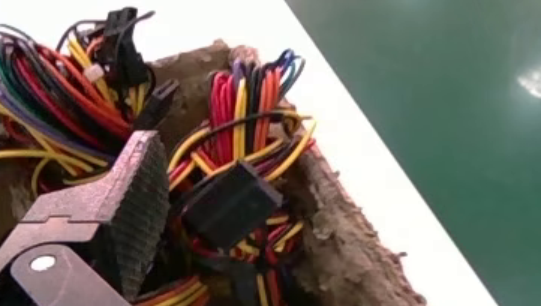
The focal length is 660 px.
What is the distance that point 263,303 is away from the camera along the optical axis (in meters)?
0.223

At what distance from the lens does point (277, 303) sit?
22.8cm

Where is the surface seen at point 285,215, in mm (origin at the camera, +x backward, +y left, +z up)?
(-238, -6, -22)

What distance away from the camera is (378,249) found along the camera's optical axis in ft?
0.677

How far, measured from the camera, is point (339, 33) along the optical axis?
210.9 cm

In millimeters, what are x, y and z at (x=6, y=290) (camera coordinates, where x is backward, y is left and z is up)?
(-108, 41, -21)

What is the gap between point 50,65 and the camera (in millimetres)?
224

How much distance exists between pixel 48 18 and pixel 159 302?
698 mm

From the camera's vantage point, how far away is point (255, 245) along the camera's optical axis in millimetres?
229

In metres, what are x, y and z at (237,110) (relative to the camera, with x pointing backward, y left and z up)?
(-0.238, 0.011, 0.016)

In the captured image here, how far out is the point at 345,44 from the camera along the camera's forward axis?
2.063 metres

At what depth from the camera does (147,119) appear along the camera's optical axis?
0.244m

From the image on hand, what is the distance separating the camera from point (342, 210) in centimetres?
21.8
